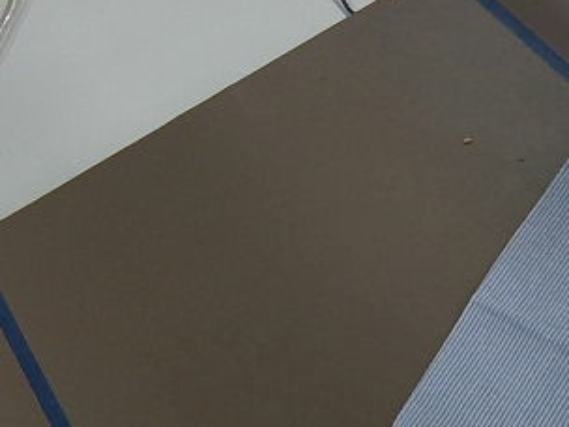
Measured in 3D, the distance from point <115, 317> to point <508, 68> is 12.3 inches.
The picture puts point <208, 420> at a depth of 19.8 inches.
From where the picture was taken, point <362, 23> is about 25.7 inches away.
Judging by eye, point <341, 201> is 22.5 inches from the camera.
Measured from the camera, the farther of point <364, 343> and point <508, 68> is point <508, 68>.
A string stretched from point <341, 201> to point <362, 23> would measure 6.2 inches.
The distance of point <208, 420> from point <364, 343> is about 4.0 inches.
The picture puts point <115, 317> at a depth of 21.8 inches.
